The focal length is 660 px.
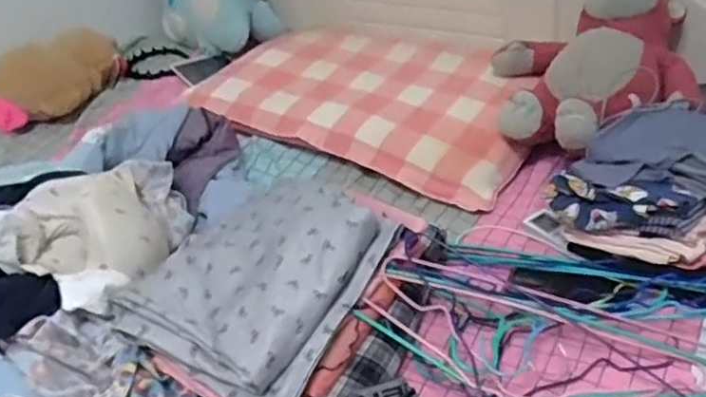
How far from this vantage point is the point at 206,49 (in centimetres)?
160.7

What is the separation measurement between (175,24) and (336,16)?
434 mm

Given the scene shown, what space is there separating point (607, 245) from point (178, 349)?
0.526m

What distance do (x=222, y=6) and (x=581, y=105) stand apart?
906 millimetres

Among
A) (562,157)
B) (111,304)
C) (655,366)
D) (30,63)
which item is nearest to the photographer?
(655,366)

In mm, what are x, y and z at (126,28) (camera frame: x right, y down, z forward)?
(-587, -446, 1824)

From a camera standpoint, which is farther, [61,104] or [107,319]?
[61,104]

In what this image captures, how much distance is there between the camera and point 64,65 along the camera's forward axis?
4.690 feet

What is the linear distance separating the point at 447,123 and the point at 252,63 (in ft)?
1.528

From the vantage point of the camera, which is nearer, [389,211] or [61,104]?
[389,211]

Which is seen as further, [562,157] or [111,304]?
[562,157]

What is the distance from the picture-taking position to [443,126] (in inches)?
43.88

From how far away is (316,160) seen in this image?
1.224 meters

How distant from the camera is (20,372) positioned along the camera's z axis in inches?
28.54

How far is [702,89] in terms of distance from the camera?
1.041 metres

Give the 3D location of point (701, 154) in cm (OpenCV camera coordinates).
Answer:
(42.2, -5.4, 75.9)

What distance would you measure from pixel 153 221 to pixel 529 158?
1.964 ft

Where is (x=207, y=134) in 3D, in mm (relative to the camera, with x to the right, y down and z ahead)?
(-250, -111, 1187)

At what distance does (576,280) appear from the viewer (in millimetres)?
830

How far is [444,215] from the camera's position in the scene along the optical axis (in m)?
1.016

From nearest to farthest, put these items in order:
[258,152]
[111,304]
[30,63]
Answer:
[111,304], [258,152], [30,63]

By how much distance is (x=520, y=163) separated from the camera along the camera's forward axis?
3.509ft

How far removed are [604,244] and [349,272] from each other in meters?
0.330
